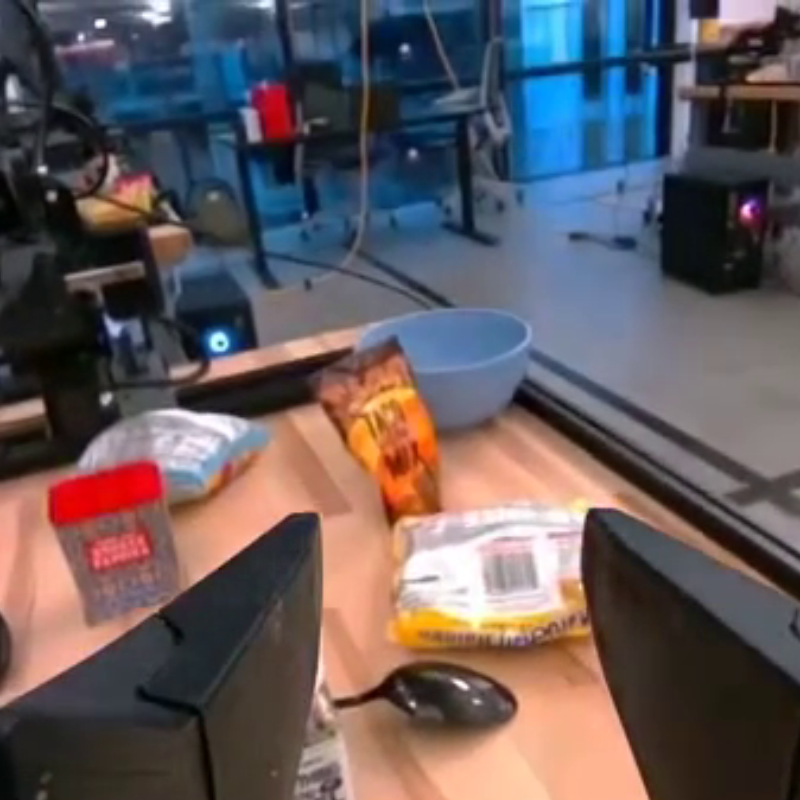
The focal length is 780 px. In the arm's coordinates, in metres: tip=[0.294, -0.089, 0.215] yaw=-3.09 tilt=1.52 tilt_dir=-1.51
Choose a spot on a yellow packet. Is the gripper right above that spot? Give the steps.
Yellow packet: pixel (497, 573)
Where the gripper would land: below the image
Offset right in the image ≈ 0.018 m
Offset up in the image ≈ 0.266 m
Image right, in the arm's axes = (cos(yaw), sin(yaw)) = (cos(-3.09), sin(-3.09)) = (-0.999, -0.052)
Image up, in the arm's axes = (-sin(yaw), cos(yaw)) = (0.052, -0.999)
Move = offset right * image right + offset up * image up = 0.018 * (-0.999, -0.052) + 0.266 * (0.052, -0.999) = (-0.004, -0.267) m
New position = tip + move = (0.294, -0.089) + (-0.004, -0.267) = (0.290, -0.356) m
Length of the move = sqrt((-0.004)^2 + (-0.267)^2) = 0.267 m
Lined up (within 0.02 m)? 0.267 >= 0.02, so no
